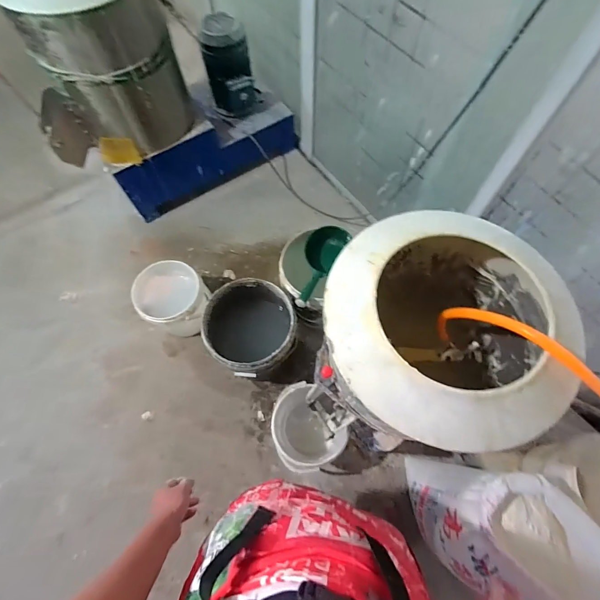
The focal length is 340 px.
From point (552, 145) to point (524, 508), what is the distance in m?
0.898

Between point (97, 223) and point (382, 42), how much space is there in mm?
1399

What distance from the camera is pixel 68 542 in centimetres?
121.7

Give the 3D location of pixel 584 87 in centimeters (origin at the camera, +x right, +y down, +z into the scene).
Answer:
(62.9, -46.7, 74.5)

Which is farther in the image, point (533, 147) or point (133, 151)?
point (133, 151)

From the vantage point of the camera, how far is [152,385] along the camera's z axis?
4.571 feet

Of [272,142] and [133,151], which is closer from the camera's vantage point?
[133,151]

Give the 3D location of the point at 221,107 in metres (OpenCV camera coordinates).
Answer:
(-0.368, -0.908, 1.645)

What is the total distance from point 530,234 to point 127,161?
1.486 m

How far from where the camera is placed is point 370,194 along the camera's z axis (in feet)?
5.139

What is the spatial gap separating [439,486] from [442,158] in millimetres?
1094

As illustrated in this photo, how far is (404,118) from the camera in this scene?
3.866ft

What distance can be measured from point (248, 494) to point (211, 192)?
1.450 metres

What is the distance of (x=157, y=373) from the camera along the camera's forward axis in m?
1.408

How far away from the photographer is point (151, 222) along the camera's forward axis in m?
1.658

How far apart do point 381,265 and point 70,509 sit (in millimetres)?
1424

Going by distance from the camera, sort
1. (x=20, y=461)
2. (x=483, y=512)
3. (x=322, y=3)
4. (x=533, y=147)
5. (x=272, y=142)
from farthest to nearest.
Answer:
1. (x=272, y=142)
2. (x=20, y=461)
3. (x=322, y=3)
4. (x=533, y=147)
5. (x=483, y=512)

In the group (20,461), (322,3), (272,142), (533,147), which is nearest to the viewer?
(533,147)

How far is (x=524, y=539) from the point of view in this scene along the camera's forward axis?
2.502ft

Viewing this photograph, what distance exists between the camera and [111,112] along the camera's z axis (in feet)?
4.057

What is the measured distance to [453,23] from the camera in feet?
2.940

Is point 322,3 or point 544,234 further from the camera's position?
point 322,3

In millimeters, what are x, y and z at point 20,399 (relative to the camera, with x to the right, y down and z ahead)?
(-1159, 417, 1443)
